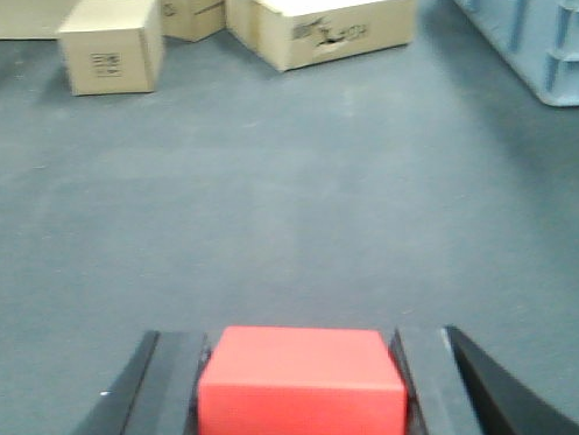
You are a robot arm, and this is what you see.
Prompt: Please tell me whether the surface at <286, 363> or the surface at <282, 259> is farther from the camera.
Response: The surface at <282, 259>

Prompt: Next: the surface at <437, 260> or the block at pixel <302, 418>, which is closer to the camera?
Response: The block at pixel <302, 418>

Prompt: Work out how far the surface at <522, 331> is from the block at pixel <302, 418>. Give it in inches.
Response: Roughly 16.3 inches

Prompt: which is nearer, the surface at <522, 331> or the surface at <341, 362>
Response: The surface at <341, 362>

